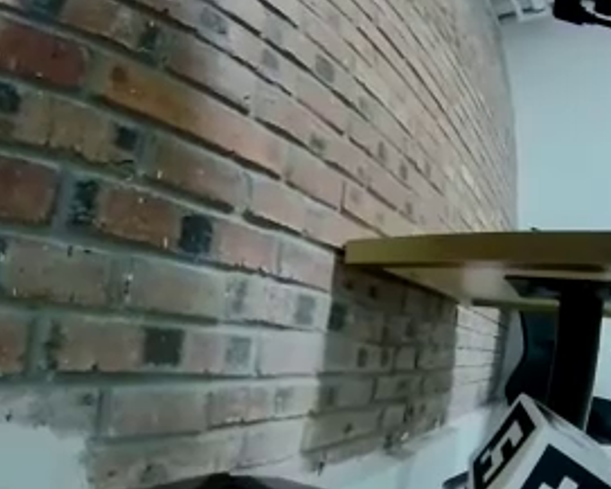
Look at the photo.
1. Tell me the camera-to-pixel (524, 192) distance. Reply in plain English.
About 183.7 cm from the camera.
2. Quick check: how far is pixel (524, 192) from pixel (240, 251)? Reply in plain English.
About 197.1 cm.
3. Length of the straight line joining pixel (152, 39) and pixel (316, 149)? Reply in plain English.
My estimate is 25.1 cm.
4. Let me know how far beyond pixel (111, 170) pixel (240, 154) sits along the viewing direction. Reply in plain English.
by 11.1 cm
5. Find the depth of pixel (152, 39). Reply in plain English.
Looks like 30.2 cm.
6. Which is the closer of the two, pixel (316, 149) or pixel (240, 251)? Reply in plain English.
That's pixel (240, 251).
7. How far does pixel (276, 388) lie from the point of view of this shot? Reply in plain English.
Approximately 40.5 cm.
